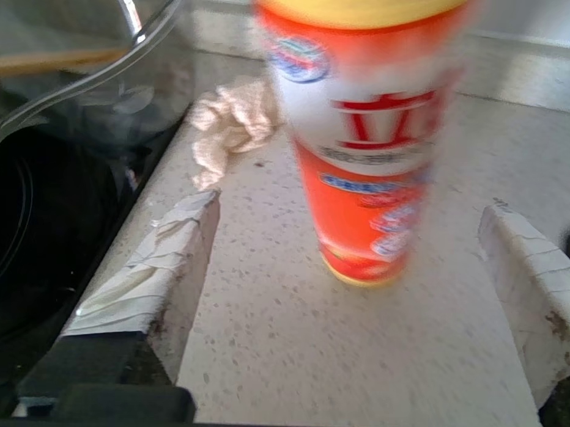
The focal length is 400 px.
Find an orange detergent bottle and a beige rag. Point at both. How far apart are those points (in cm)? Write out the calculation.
Orange detergent bottle: pixel (366, 182), depth ≈ 14.8 cm
Beige rag: pixel (231, 127), depth ≈ 30.8 cm
Offset across the image ≈ 10.1 cm
Depth offset = 30.8 − 14.8 = 16.0 cm
Straight-line distance = √(offset across the image² + depth offset²) = √(10.1² + 16.0²) = 18.9 cm
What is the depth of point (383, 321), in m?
0.241
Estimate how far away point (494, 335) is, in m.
0.231
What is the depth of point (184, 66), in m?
0.313
